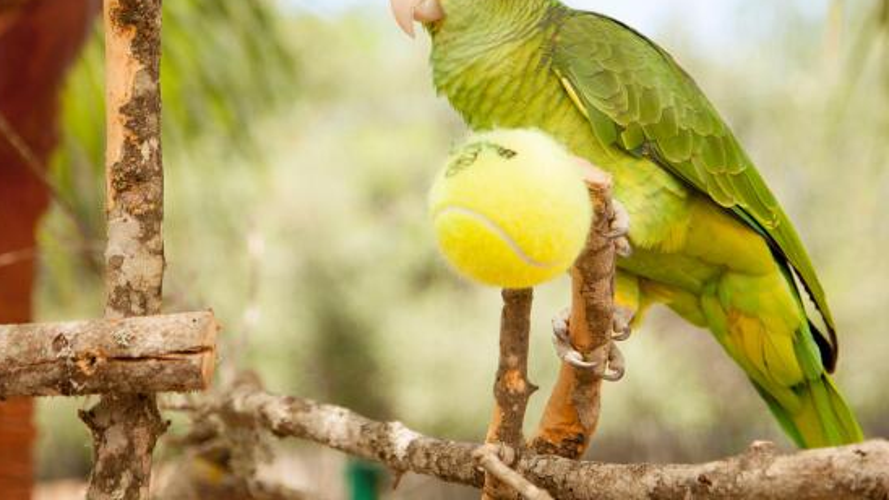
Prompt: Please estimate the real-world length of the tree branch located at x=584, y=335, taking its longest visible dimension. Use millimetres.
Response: 126 millimetres

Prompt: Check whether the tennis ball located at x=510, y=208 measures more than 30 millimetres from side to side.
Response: Yes

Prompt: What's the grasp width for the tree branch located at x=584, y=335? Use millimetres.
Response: 19 millimetres

